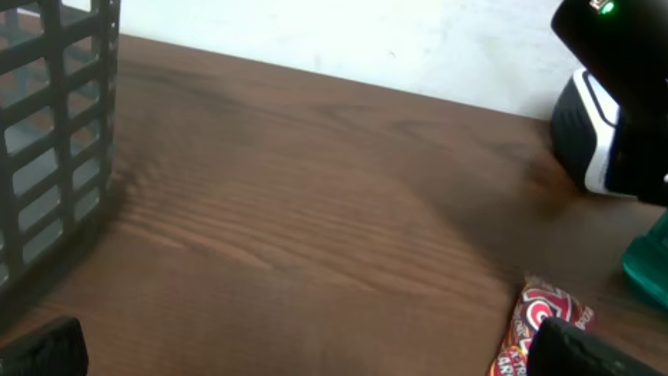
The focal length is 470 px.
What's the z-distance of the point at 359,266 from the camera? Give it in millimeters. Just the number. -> 333
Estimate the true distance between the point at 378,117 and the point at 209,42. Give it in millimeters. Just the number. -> 245
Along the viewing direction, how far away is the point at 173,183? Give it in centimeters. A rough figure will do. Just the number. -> 36
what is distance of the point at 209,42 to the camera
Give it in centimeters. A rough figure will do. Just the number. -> 59
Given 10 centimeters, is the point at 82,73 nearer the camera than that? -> No
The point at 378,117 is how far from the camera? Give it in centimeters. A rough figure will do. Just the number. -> 53
